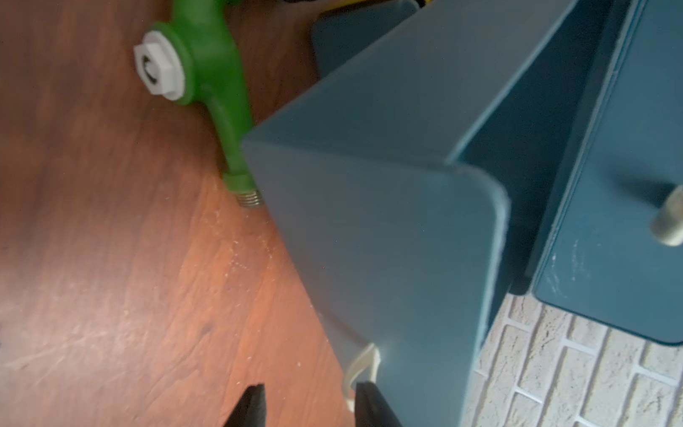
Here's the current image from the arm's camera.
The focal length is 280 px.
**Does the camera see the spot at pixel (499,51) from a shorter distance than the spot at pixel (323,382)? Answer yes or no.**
Yes.

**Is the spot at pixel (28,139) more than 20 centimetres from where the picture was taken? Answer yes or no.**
No.

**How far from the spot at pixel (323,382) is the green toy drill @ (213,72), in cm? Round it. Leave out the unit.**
31

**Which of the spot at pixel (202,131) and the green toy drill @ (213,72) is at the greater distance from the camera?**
spot at pixel (202,131)

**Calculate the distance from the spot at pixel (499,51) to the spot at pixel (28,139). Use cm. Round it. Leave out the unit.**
15

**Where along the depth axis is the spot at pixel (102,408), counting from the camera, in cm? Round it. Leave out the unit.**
13

